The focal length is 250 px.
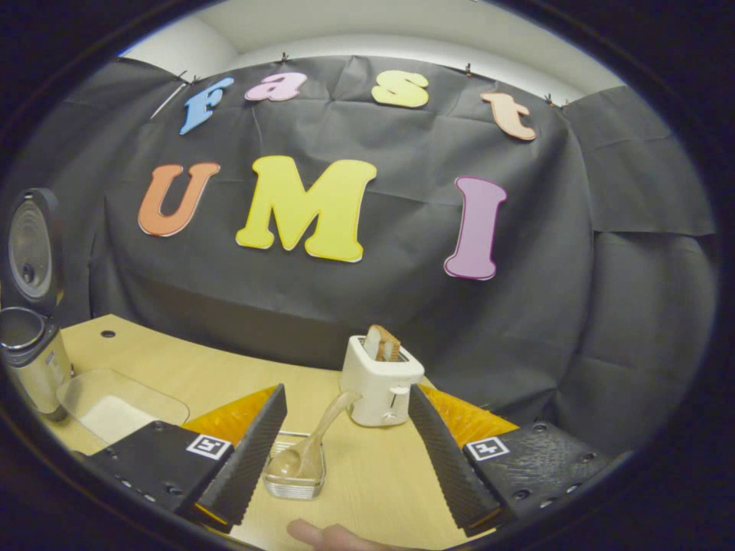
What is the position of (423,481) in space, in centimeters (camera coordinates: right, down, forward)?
(9.9, 35.3, 25.1)

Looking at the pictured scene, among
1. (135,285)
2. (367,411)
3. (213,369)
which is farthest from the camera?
(135,285)

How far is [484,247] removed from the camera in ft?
1.970

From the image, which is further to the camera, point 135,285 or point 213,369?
point 135,285

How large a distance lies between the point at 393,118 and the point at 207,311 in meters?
0.855

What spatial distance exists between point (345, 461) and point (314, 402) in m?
0.199

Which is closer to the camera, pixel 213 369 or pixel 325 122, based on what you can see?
pixel 213 369

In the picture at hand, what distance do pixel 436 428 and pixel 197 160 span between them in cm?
93.9

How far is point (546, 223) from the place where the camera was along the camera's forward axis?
0.596 m

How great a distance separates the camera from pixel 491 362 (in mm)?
627

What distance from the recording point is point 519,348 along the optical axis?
2.005ft

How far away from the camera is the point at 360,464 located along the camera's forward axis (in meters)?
0.286

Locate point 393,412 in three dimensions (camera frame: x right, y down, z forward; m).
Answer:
(0.054, 0.276, 0.391)

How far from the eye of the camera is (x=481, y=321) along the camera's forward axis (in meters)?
0.634

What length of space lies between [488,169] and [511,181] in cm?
7.7

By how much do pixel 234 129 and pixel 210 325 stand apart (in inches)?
28.72

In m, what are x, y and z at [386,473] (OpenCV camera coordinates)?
(0.040, 0.342, 0.271)

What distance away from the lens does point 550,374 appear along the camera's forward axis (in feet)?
1.896

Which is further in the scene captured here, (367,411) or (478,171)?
(478,171)

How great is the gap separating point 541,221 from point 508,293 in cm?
26.9

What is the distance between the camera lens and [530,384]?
586 millimetres

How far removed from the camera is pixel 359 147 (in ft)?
2.087

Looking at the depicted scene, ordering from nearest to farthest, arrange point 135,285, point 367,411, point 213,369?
point 367,411, point 213,369, point 135,285
